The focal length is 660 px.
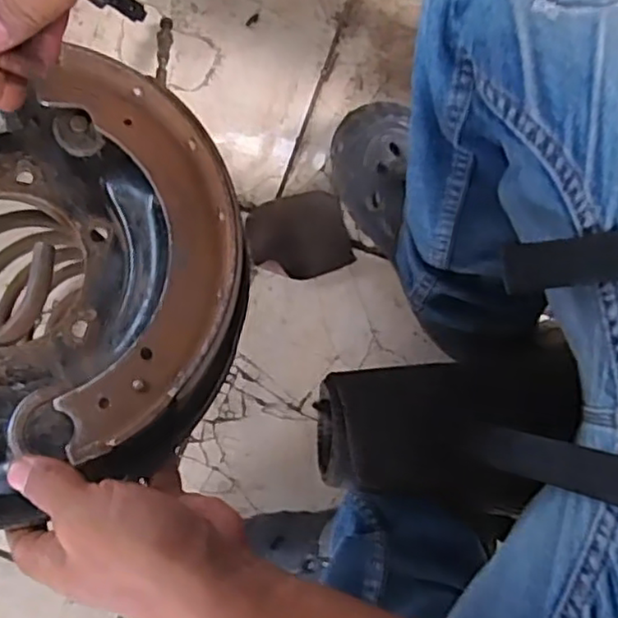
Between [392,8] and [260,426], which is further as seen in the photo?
[392,8]

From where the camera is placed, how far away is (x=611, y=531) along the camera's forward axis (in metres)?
0.364

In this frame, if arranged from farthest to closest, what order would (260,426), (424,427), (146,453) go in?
(260,426)
(424,427)
(146,453)

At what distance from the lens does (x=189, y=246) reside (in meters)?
0.360

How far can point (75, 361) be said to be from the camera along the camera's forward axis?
1.145ft

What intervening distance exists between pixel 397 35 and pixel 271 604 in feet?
2.096

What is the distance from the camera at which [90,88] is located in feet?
1.203

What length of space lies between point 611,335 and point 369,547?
226 mm

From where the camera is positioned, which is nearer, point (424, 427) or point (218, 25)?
point (424, 427)

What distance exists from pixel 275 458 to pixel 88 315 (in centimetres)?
34.4

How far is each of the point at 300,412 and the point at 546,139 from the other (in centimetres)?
39.1

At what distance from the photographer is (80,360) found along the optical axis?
35.0 cm

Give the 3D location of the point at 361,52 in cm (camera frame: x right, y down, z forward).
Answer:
(5.1, -28.1, 72.9)

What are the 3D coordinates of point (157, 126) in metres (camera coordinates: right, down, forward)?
(-0.089, -0.105, 0.368)

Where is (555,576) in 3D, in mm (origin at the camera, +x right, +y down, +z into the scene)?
(120, 134, 363)

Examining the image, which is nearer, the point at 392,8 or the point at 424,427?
the point at 424,427

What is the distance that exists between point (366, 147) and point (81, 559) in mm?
496

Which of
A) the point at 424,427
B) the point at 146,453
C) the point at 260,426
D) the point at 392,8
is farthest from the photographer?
the point at 392,8

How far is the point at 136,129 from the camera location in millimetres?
367

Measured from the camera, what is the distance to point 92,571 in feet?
0.858

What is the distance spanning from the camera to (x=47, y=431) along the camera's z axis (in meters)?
0.311

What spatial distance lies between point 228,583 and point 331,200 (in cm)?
49.0

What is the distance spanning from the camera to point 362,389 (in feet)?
1.632
